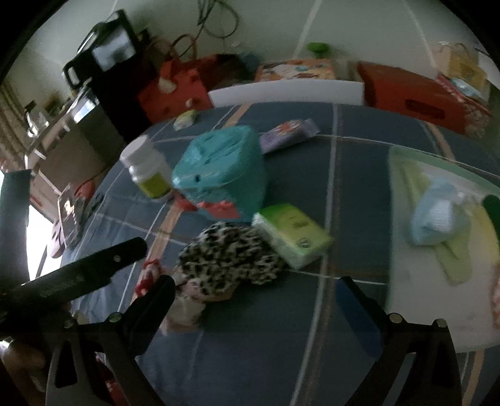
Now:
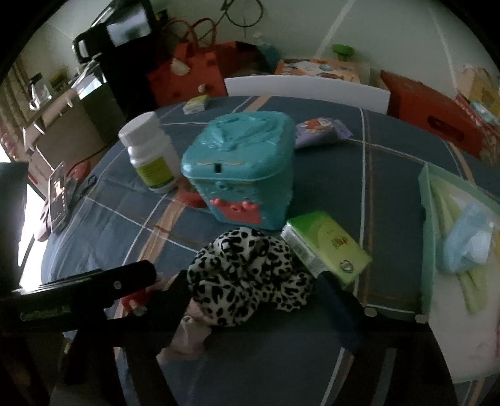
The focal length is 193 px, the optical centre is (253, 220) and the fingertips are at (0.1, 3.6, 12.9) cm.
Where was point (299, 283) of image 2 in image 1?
[267, 260]
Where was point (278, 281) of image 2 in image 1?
[252, 260]
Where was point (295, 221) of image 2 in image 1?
[262, 212]
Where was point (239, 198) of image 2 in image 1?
[218, 199]
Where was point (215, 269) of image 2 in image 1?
[198, 253]
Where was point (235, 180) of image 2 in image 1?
[209, 186]
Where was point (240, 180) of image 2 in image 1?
[212, 186]
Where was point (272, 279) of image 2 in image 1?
[246, 260]
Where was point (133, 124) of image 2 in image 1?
[131, 147]
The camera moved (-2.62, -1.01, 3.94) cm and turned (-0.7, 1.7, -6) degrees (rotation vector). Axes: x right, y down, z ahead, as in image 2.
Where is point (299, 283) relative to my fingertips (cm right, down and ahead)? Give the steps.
Same point in image 1: (267, 260)
Lens distortion: small
Without the rotation = (267, 260) rotated by (0.7, -1.7, 6) degrees = (257, 258)
Parallax in x = 257 - 299 = -42 px
Pixels from centre = 257 - 253 = 4 px
Depth = (focal length * move right - pixels from centre * move ahead) / parallax = (193 * (-2.62) - 4 * 3.94) / (-42) = (-505.66 - 15.76) / (-42) = -521.42 / (-42) = 12.4 cm
Right of the camera ~ 3.2 cm
Down from the camera ~ 4.3 cm
Offset = (right, down, depth) - fingertips = (3.2, 4.3, 12.4) - (0.1, 3.6, 12.9) = (3.1, 0.7, -0.5) cm
Between the fingers? maybe
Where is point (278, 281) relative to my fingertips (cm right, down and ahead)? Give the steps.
Same point in image 1: (252, 260)
Lens distortion: small
Without the rotation = (252, 260) rotated by (0.7, -1.7, 6) degrees = (242, 257)
Parallax in x = 242 - 278 = -36 px
Pixels from centre = 242 - 253 = -11 px
Depth = (focal length * move right - pixels from centre * move ahead) / parallax = (193 * (-2.62) - (-11) * 3.94) / (-36) = (-505.66 - (-43.34)) / (-36) = -462.32 / (-36) = 12.8 cm
Right of the camera ~ 1.8 cm
Down from the camera ~ 4.2 cm
Offset = (right, down, depth) - fingertips = (1.8, 4.2, 12.8) - (0.1, 3.6, 12.9) = (1.7, 0.6, -0.1) cm
Between the fingers? yes
